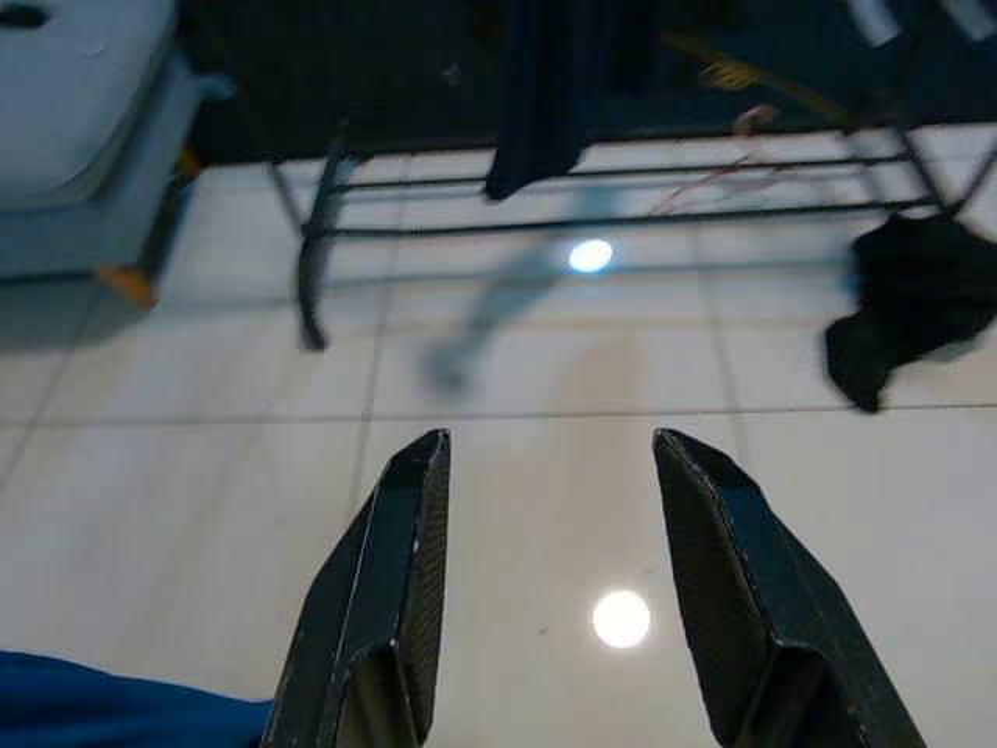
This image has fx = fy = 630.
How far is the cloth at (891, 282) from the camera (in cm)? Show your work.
Actual size ≈ 21.4 cm
Endpoints: (858, 238), (940, 346)
Size in pixels = √((940 - 858)² + (346 - 238)²) = 136 px
Depth = focal length × actual size / size in pixels = 630 × 21.4 / 136 = 99.1 cm
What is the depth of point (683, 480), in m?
0.098
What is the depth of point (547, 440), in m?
0.945
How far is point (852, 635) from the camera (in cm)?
6.9
